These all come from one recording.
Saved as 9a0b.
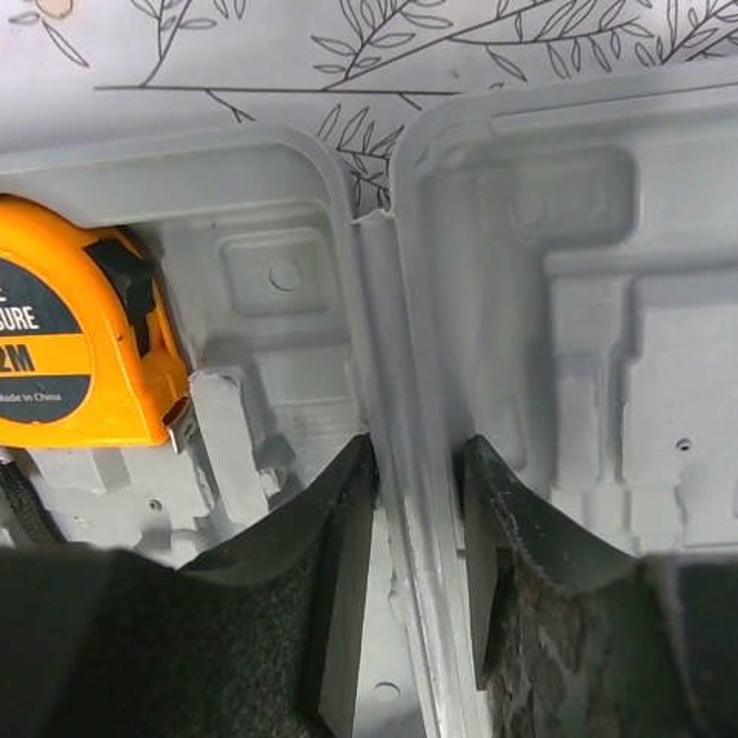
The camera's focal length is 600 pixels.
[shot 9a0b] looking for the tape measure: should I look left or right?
left
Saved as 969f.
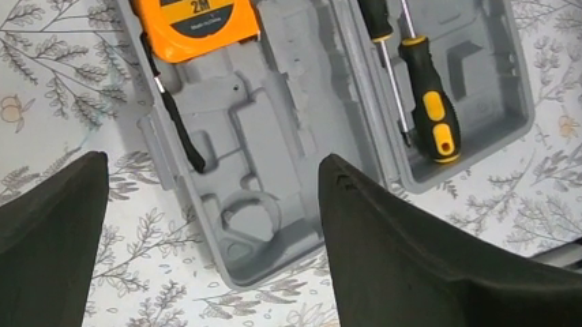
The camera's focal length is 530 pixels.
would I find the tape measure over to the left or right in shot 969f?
left
